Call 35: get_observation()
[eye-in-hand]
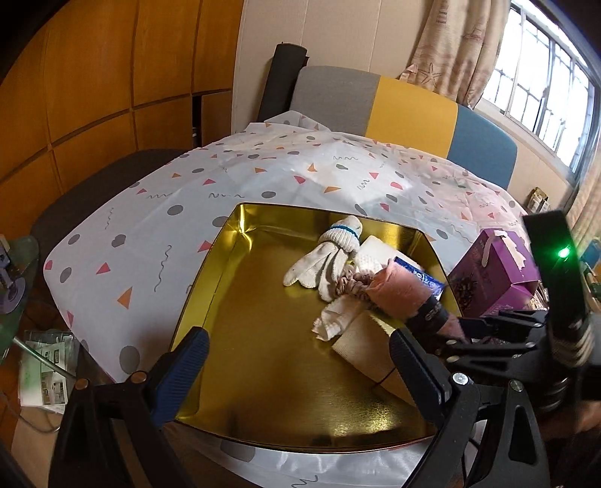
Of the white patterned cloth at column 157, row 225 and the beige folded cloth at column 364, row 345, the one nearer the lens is the beige folded cloth.
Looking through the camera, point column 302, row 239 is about 34 centimetres away.
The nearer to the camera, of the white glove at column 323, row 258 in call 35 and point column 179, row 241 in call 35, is the white glove at column 323, row 258 in call 35.
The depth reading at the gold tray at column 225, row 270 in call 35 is 28 centimetres.
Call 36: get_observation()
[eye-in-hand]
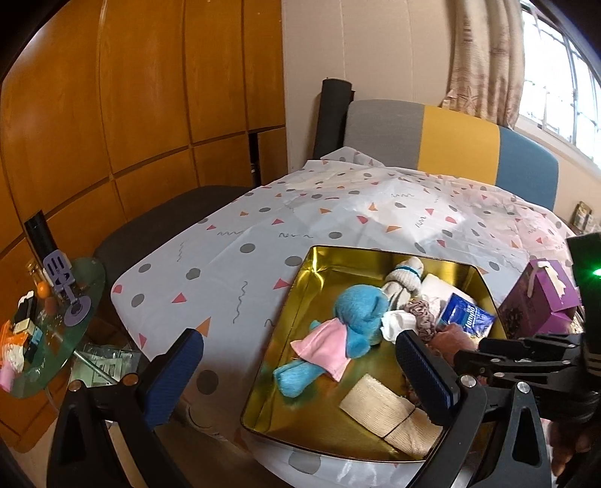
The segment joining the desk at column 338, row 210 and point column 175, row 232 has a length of 42 centimetres.
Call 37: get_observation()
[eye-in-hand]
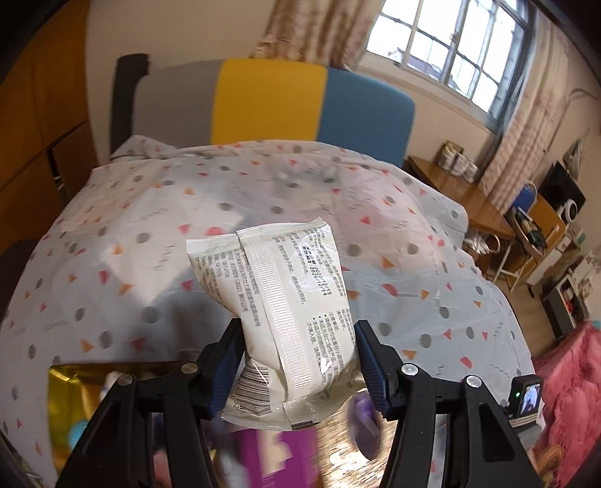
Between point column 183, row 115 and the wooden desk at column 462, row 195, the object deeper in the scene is the wooden desk at column 462, row 195.
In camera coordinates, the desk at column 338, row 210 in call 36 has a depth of 54 centimetres.
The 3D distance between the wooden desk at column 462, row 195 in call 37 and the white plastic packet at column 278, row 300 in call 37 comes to 116 centimetres.
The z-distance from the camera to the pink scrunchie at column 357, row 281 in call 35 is 23 centimetres.
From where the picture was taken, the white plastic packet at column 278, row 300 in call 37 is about 11 centimetres away.
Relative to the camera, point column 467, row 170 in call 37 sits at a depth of 104 centimetres.
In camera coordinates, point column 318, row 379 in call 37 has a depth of 10 centimetres.
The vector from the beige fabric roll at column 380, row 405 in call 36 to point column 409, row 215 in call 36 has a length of 45 centimetres.
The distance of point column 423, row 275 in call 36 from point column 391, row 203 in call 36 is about 28 centimetres.
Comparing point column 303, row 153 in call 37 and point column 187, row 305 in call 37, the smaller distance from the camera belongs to point column 187, row 305 in call 37.
